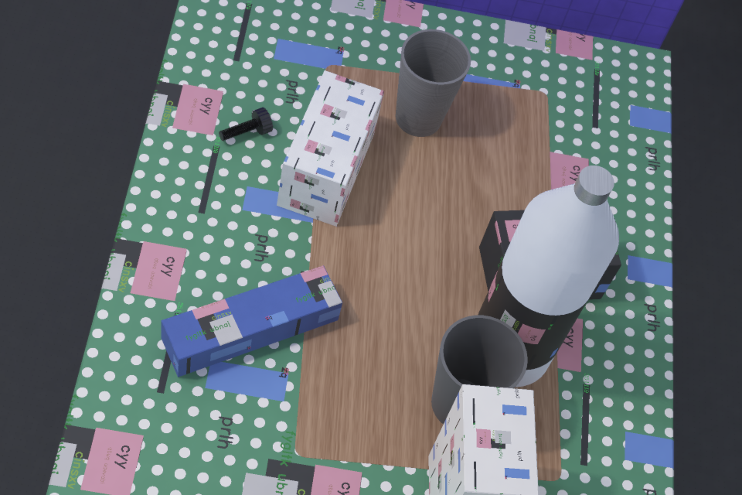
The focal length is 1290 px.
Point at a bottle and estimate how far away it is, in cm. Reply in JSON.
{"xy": [554, 265], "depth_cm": 111.4}
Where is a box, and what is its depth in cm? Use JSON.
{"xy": [329, 148], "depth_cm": 133.4}
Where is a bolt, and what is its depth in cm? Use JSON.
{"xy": [256, 123], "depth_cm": 141.6}
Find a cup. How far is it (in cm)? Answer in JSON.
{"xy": [433, 65], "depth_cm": 143.8}
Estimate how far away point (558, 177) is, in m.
1.459
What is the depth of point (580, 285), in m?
1.137
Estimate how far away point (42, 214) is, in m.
2.105
